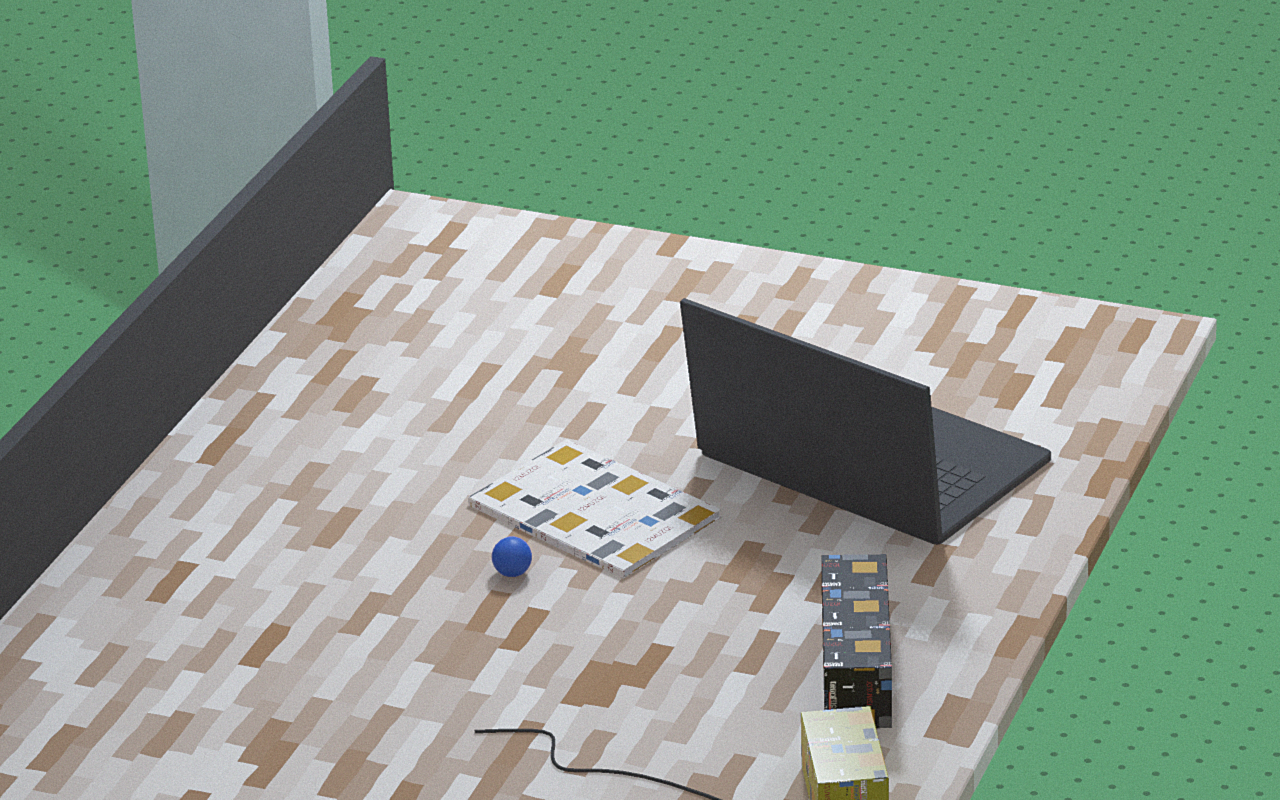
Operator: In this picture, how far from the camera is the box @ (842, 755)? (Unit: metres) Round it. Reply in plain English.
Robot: I'd say 4.2m.
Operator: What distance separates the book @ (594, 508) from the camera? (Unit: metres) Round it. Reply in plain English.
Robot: The depth is 4.7m.
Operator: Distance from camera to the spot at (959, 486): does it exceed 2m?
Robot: Yes
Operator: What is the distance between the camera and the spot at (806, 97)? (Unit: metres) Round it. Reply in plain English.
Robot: About 7.2m from the camera.
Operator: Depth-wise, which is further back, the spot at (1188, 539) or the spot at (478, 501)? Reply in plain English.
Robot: That's the spot at (1188, 539).
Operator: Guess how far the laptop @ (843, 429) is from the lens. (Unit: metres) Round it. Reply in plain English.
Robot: 4.6m or so.
